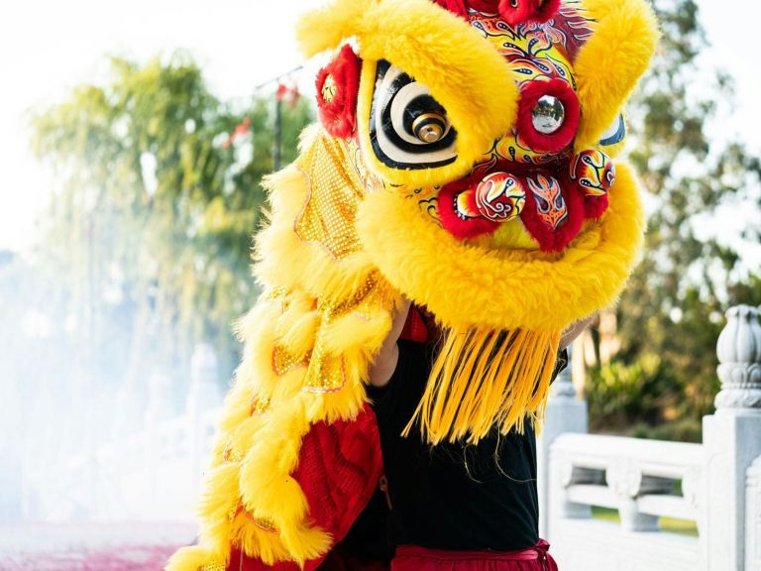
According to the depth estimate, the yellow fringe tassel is 3.04 m from the camera.
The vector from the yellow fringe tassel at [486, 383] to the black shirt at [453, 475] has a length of 0.26 m.
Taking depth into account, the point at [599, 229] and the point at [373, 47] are 0.60 m apart.
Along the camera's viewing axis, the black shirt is 3.18 m out.
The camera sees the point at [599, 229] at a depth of 3.04 m.
